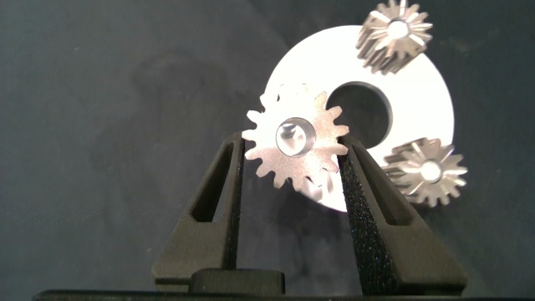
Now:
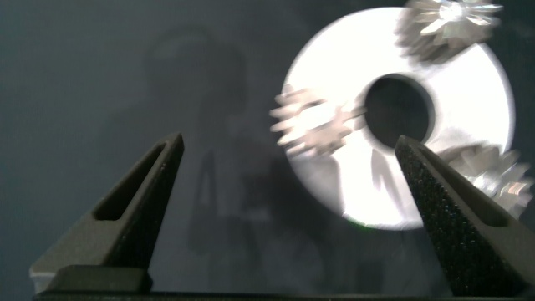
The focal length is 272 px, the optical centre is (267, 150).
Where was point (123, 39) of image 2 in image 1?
[122, 52]
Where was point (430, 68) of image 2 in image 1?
[387, 75]
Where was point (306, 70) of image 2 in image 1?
[283, 78]
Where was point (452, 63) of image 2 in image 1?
[403, 71]
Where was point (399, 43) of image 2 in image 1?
[361, 56]
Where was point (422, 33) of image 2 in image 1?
[377, 47]
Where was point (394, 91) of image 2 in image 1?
[359, 95]
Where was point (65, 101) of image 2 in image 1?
[68, 107]
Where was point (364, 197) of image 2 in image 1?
[336, 186]
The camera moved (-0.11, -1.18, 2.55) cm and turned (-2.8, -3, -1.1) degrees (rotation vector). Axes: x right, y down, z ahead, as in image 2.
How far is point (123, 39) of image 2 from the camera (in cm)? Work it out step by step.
Same point in image 1: (122, 52)
Lens distortion: small
With the camera's turn undone = (122, 52) rotated by (2.8, 3, 1.1) degrees = (139, 37)
Parallax in x = 139 − 123 = 16 px
Pixels from centre = 139 − 267 = -128 px
Depth = (focal length × move right − pixels from centre × move ahead) ÷ parallax = (272 × (-0.11) − (-128) × 2.55) ÷ 16 = (-29.92 − (-326.4)) ÷ 16 = 296.48 ÷ 16 = 18.5 cm
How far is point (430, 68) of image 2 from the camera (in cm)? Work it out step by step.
Same point in image 1: (387, 75)
Lens distortion: small
With the camera's turn undone = (387, 75) rotated by (2.8, 3, 1.1) degrees = (408, 61)
Parallax in x = 408 − 430 = -22 px
Pixels from centre = 408 − 267 = 141 px
Depth = (focal length × move right − pixels from centre × move ahead) ÷ parallax = (272 × (-0.11) − 141 × 2.55) ÷ (-22) = (-29.92 − 359.55) ÷ (-22) = -389.47 ÷ (-22) = 17.7 cm
